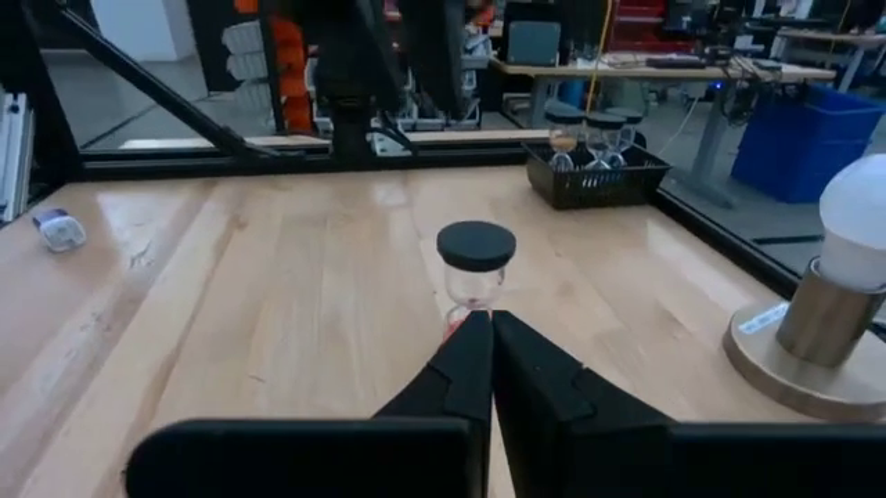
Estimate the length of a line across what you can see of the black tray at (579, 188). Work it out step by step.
Physical size ~ 15.9 cm
Edges: (527, 176), (660, 178)
Size in the image = sqrt((660 - 527)**2 + (178 - 176)**2) = 133 px
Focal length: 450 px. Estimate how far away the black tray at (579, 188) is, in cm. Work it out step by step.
Distance from the camera = focal length * physical size / size in the image = 450 * 15.9 / 133 = 53.8 cm
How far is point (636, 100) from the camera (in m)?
4.448
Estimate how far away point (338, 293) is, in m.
0.379
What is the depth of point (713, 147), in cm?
275.5
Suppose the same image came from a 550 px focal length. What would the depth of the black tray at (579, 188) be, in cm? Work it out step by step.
Distance from the camera = focal length * physical size / size in the image = 550 * 15.9 / 133 = 65.8 cm
